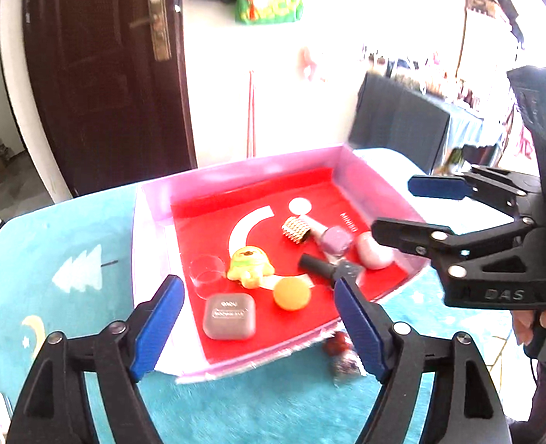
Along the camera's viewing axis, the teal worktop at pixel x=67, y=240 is 0.265 m out.
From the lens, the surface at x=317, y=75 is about 1.071 m away.
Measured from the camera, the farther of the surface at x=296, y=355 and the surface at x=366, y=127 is the surface at x=366, y=127.
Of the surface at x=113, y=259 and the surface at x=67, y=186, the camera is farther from the surface at x=67, y=186.
